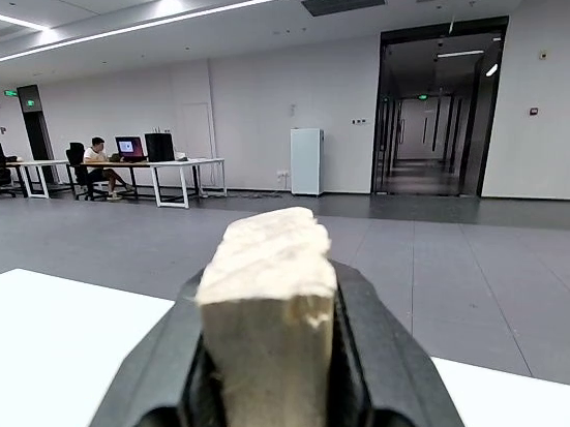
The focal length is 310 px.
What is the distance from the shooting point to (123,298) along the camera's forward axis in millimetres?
549

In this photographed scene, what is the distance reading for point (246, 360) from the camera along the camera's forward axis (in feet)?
0.193

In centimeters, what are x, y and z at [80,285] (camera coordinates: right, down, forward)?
(-40.2, 14.3, 60.2)

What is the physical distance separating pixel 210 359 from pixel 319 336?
22 millimetres

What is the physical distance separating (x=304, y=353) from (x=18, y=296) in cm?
72.4

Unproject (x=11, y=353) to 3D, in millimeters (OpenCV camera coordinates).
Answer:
(-375, 191, 408)

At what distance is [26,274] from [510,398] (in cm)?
87.0

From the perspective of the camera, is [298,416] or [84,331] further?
[84,331]

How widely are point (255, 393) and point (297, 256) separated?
3.0 cm

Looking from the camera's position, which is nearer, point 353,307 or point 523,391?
point 353,307

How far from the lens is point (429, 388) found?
0.052 m

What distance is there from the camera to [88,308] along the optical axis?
51.6cm

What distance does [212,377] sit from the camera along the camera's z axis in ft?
0.194

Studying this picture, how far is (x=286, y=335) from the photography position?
0.188ft

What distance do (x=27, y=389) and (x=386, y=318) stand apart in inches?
18.21

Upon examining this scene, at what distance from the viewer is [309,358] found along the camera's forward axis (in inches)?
2.31

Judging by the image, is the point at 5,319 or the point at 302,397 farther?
the point at 5,319

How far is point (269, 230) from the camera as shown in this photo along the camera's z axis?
84 millimetres

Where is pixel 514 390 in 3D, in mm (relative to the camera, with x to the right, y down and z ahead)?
(246, 189, 321)

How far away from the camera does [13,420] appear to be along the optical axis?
29.8 centimetres

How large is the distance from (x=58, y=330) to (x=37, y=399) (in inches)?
5.89

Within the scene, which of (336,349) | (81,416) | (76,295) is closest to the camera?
(336,349)

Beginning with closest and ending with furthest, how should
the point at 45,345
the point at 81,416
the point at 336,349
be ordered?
1. the point at 336,349
2. the point at 81,416
3. the point at 45,345
